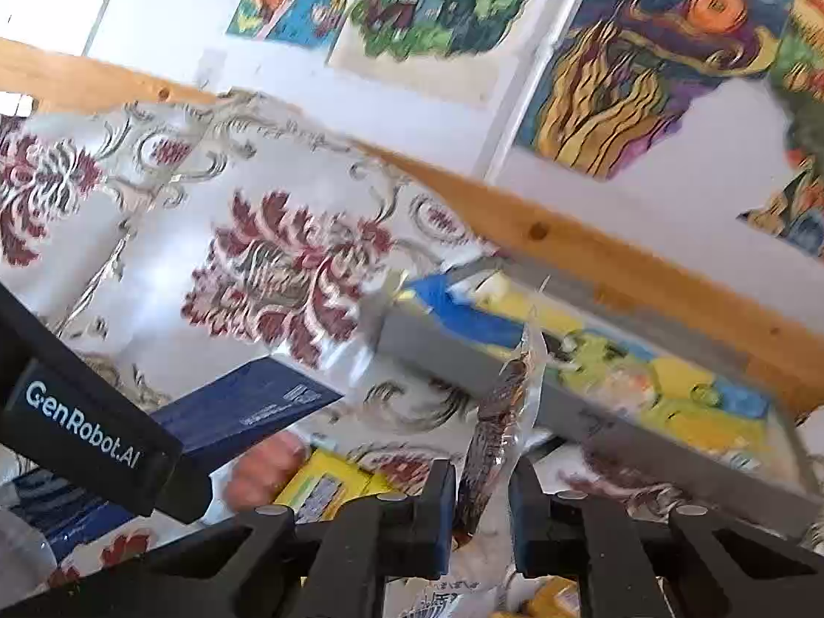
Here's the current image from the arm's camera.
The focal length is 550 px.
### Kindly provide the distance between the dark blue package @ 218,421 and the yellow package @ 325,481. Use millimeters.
114

